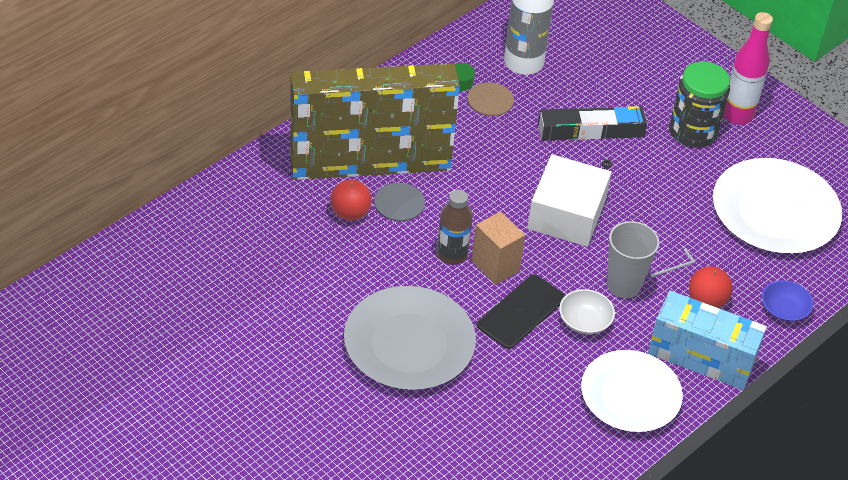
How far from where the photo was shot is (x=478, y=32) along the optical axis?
10.983ft

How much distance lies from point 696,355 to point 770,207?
40.5 cm

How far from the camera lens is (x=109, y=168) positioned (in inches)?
113.13

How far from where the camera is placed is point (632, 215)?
10.032 ft

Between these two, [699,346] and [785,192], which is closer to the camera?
[699,346]

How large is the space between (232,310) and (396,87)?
45.9 centimetres

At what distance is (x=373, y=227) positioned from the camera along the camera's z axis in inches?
118.16

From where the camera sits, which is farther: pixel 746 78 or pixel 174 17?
pixel 746 78

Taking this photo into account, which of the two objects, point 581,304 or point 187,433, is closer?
point 187,433

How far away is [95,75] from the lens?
106.74 inches

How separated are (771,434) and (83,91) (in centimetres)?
115.3

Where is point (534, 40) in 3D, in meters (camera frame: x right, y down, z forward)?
(0.201, -0.364, 3.217)

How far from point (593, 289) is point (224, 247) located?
24.41 inches

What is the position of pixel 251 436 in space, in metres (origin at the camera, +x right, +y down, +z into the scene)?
(-0.264, 0.301, 2.701)

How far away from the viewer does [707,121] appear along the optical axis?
10.247 ft

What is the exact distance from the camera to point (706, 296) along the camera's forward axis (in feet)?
9.465

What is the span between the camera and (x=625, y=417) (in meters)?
2.764
